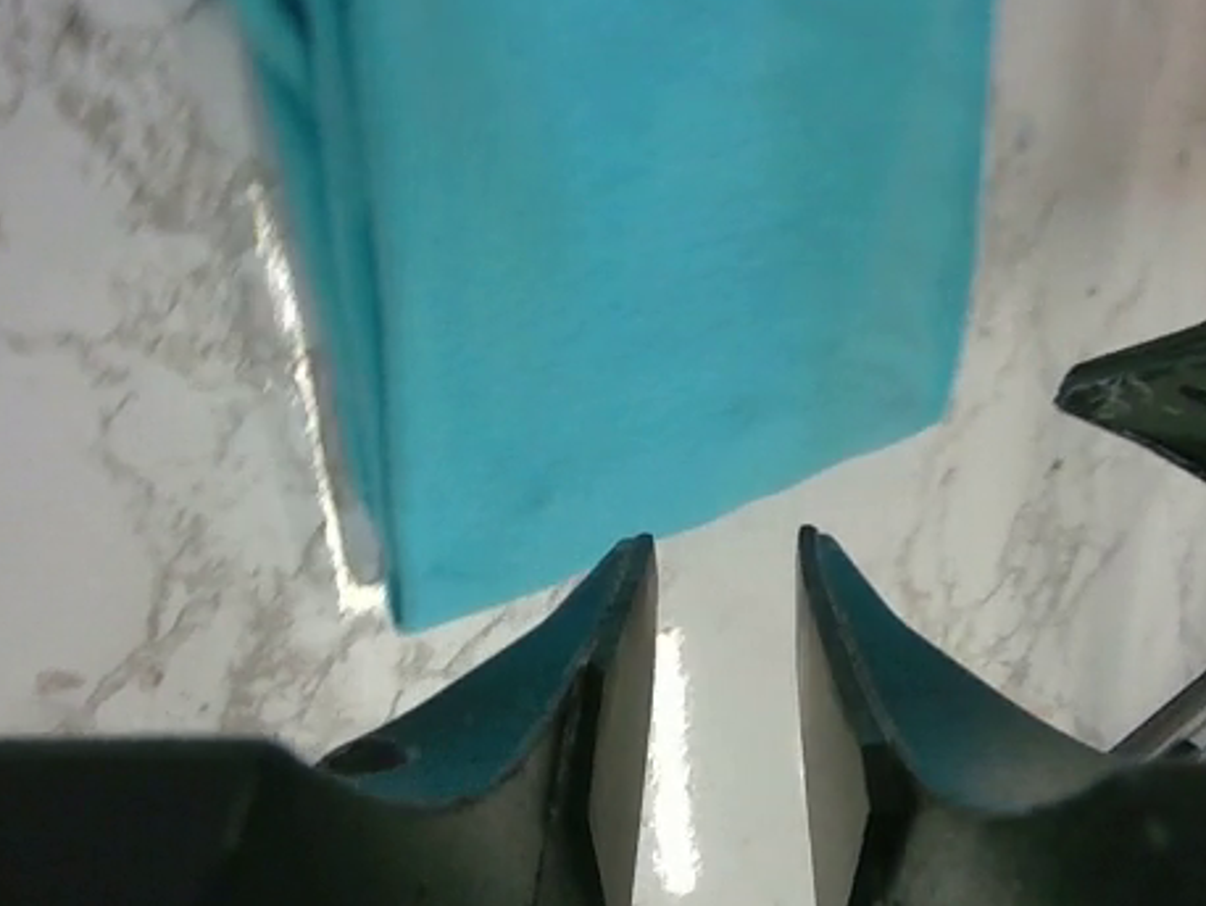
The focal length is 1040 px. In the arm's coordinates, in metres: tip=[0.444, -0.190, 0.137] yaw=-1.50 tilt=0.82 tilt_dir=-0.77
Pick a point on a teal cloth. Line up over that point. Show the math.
Teal cloth: at (620, 59)
Where the gripper would land: (419, 369)
Error right in the image ≈ 0.058 m
Error up in the image ≈ 0.063 m
Image right, in the arm's axes = (cos(yaw), sin(yaw)) = (cos(-1.50), sin(-1.50)) = (0.071, -0.997)
Image up, in the arm's axes = (-sin(yaw), cos(yaw)) = (0.997, 0.071)
Move = error right × image right + error up × image up = 0.058 × (0.071, -0.997) + 0.063 × (0.997, 0.071) = (0.067, -0.053) m
New position = tip + move = (0.444, -0.190) + (0.067, -0.053) = (0.511, -0.243) m
Length of the move = √(0.067² + (-0.053)²) = 0.085 m
Already lined up (within 0.02 m)? 0.085 ≥ 0.02, so no
